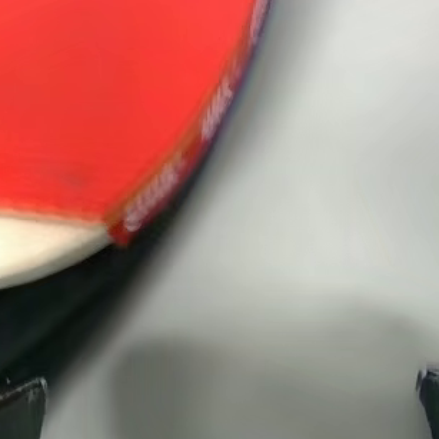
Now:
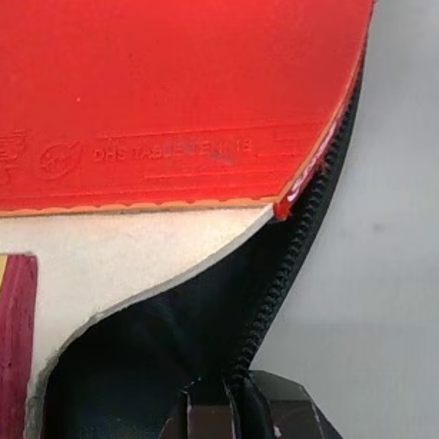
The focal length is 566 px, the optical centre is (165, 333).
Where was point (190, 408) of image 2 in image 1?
on the gripper
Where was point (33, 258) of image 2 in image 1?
moved
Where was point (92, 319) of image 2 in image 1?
moved
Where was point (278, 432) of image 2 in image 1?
on the gripper
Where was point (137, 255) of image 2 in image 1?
moved
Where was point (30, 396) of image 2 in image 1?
moved
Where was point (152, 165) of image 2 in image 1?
moved
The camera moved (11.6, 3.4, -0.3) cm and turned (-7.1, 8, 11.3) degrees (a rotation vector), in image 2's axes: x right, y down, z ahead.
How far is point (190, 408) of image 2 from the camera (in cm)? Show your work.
In image 1: it moves with the camera, so can't triangulate
Estimated depth ≈ 8.4 cm
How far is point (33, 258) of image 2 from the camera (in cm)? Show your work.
In image 1: it moved, so can't triangulate
Estimated depth ≈ 9.9 cm
